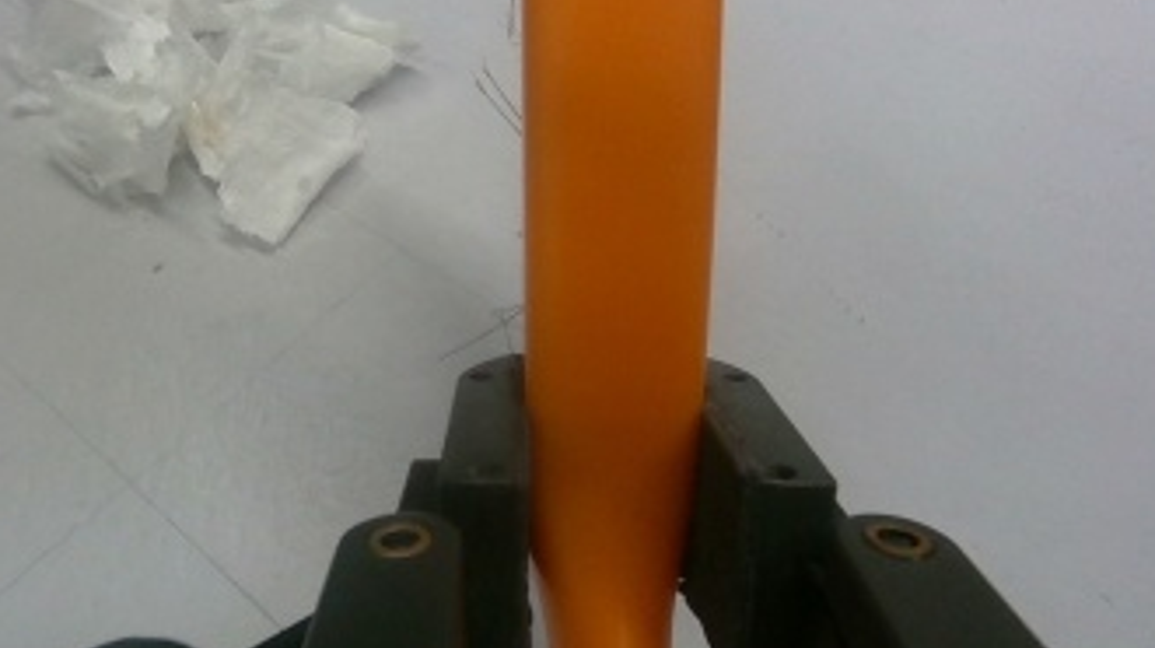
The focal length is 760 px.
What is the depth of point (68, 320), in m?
0.202
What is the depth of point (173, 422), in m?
0.184
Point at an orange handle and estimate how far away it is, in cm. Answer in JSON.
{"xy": [621, 12], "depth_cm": 7.8}
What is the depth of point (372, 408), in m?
0.186
